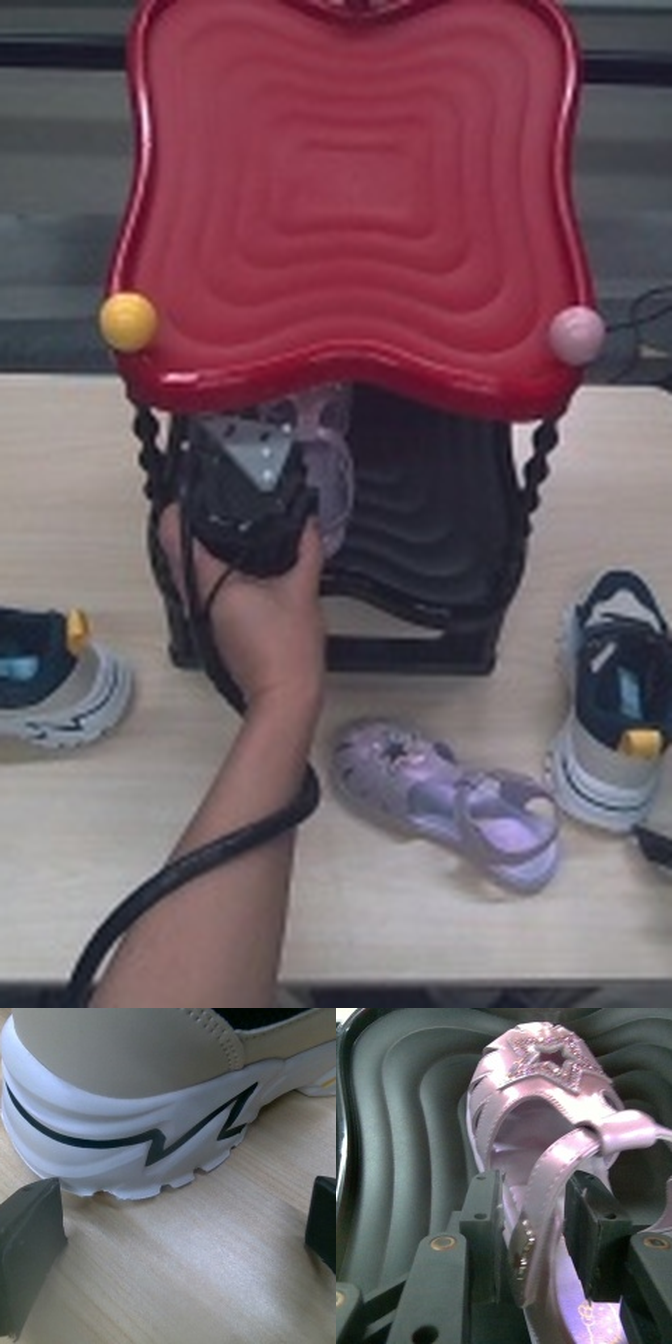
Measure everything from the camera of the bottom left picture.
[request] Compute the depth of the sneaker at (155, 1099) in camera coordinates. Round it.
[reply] The sneaker at (155, 1099) sits about 3 in away.
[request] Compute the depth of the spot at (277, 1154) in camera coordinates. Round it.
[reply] The spot at (277, 1154) sits about 5 in away.
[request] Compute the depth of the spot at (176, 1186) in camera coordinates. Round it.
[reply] The spot at (176, 1186) sits about 4 in away.
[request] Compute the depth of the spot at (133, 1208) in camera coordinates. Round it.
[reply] The spot at (133, 1208) sits about 4 in away.
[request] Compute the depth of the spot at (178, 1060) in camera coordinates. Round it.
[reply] The spot at (178, 1060) sits about 3 in away.
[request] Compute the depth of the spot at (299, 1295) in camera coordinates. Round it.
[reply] The spot at (299, 1295) sits about 4 in away.
